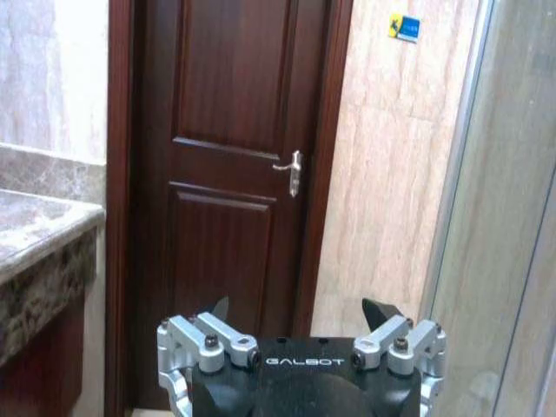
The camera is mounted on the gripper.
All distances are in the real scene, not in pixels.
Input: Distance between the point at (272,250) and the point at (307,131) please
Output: 40.5 cm.
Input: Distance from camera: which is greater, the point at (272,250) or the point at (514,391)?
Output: The point at (272,250).
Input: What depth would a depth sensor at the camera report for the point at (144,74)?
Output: 104.8 cm.
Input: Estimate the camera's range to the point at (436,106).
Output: 112.9 cm.
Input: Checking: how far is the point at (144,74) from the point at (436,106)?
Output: 114.6 cm.
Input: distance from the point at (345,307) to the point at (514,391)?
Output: 56.6 cm.
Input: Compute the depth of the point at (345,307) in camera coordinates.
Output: 118.8 cm.
